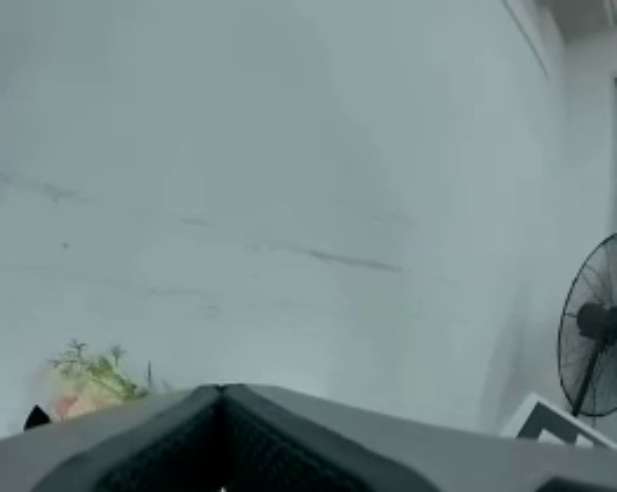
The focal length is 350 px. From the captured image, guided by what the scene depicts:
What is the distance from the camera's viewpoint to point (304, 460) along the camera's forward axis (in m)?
0.078

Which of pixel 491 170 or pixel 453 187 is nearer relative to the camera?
pixel 453 187

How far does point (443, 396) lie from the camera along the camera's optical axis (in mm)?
1218

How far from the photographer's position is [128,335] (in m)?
0.463

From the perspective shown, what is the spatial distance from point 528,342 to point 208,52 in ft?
7.058

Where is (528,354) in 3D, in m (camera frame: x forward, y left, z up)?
(1.976, -1.280, -0.626)

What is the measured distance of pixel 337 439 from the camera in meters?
0.084

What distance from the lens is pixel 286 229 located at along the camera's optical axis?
2.059 ft

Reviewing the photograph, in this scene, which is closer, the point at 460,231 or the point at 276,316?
the point at 276,316

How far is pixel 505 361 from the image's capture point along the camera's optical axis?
1.652 metres

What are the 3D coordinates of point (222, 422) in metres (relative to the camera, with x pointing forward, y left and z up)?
(0.104, 0.025, -0.056)

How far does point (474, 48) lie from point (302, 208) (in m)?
0.912

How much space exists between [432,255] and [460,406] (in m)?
0.750

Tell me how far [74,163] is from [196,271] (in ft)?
0.792

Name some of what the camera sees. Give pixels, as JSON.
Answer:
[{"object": "standing fan", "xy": [608, 318]}]

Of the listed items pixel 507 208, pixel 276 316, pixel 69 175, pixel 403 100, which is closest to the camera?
pixel 69 175

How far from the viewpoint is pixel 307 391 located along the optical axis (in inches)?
29.10

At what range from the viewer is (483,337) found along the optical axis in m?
1.375
